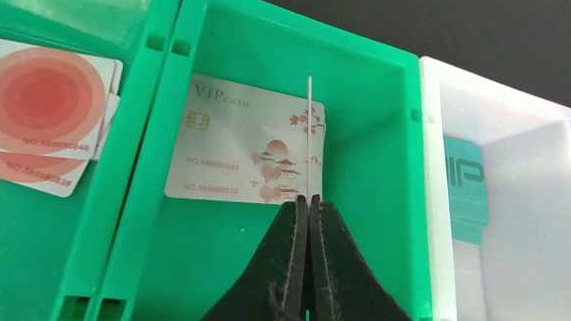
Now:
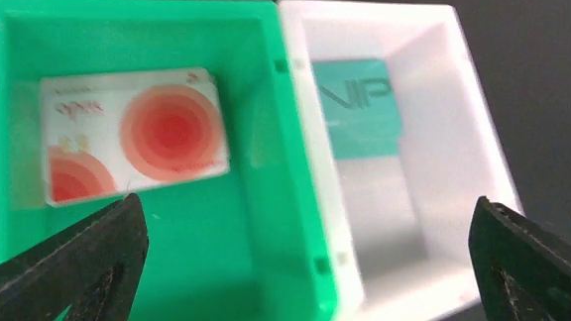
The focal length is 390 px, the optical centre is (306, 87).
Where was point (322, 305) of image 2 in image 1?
out of view
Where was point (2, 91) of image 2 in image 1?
[191, 62]
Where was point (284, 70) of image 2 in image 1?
[418, 120]
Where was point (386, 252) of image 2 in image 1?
out of view
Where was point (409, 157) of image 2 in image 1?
[492, 253]
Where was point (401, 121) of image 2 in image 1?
[490, 213]
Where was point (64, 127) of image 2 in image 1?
[193, 119]
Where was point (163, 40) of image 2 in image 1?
[310, 64]
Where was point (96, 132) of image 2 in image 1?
[217, 132]
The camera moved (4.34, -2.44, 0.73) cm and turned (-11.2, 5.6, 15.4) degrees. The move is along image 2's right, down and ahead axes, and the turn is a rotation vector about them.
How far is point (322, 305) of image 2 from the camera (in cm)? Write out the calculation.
In image 1: out of view, so can't triangulate
Depth ≈ 15.5 cm
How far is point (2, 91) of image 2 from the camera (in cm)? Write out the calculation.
In image 1: (191, 62)
Lens distortion: small
With the camera's turn undone = (191, 62) rotated by (11.2, -5.6, -15.4) degrees = (132, 21)
Parallax in x = 132 - 2 = 130 px
Pixels from centre = 132 - 306 = -174 px
Depth = (focal length * move right - pixels from centre * move ahead) / parallax = (390 * 4.34 - (-174) * 0.73) / 130 = (1692.6 - (-127.02)) / 130 = 1819.62 / 130 = 14.0 cm
